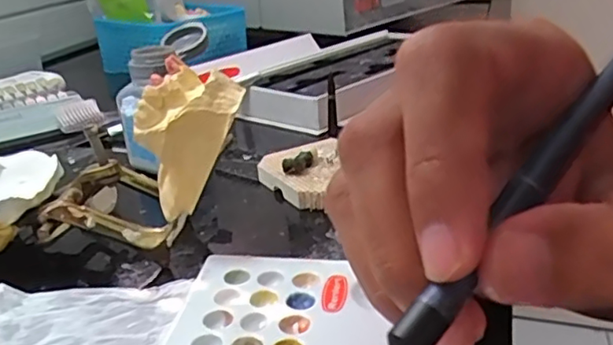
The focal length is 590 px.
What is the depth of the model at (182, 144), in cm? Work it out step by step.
Opposite edges: (231, 79), (166, 221)
Physical size: about 6.5 cm
Size in the image = sqrt((231 - 166)^2 + (221 - 79)^2) = 156 px
Depth = focal length * physical size / size in the image = 590 * 6.5 / 156 = 24.6 cm
